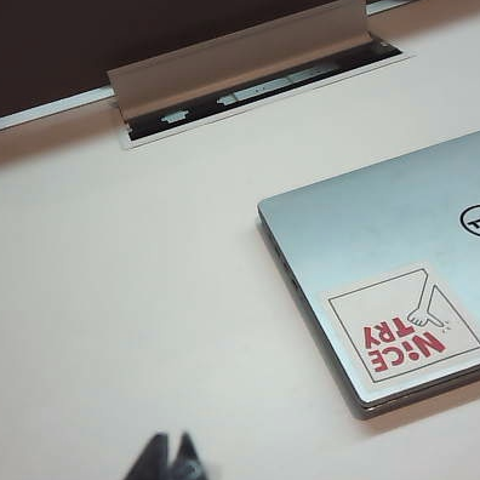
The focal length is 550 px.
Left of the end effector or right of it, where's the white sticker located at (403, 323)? right
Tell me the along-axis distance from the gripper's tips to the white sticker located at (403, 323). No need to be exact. ~24cm
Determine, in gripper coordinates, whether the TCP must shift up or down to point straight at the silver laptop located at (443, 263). down
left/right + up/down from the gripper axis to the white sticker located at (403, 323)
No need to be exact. 13cm right and 16cm down
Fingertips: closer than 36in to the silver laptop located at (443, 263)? yes
